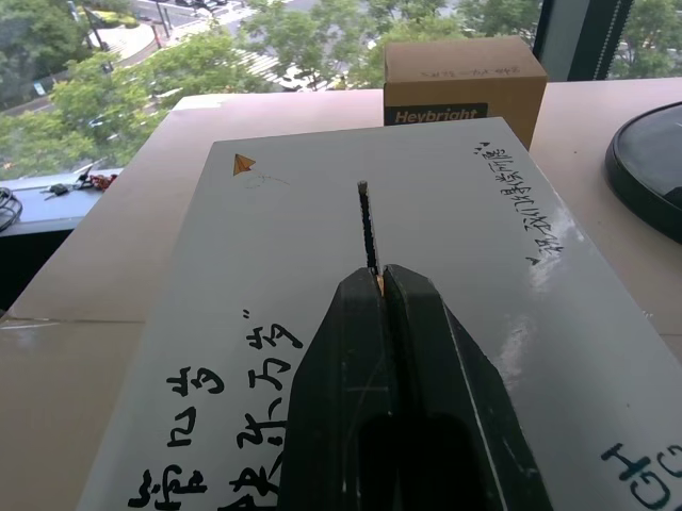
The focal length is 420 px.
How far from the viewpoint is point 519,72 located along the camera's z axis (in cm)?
32.8

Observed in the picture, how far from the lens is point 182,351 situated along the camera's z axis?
0.343 ft

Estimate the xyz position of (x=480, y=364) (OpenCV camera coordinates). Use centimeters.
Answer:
(2.2, 1.7, 6.6)

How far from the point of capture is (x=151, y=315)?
0.381 feet

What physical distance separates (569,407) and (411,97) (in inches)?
11.74

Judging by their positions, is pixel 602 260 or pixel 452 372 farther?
pixel 602 260

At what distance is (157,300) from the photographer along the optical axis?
12.0 cm

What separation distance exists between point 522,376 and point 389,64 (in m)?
0.33

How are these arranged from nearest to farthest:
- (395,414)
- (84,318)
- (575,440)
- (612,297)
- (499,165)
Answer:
(395,414), (575,440), (612,297), (499,165), (84,318)

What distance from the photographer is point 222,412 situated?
0.09 m

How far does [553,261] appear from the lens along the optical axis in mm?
120

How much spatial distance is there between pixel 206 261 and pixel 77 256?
270mm

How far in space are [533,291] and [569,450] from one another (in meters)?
0.04

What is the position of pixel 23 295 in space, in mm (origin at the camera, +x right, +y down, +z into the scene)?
(-229, 27, 301)

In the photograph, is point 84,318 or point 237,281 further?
point 84,318

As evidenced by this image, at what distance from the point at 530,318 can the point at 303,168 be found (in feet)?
0.32

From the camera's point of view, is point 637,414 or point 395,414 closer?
point 395,414

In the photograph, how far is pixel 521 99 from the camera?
1.093 ft

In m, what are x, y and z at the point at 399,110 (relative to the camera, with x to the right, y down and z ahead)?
(0.048, -0.122, 0.346)

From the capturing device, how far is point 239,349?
0.338 feet

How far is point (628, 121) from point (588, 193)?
11.4 cm

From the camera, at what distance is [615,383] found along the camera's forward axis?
92 mm

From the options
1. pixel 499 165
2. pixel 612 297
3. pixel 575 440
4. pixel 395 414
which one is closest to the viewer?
pixel 395 414
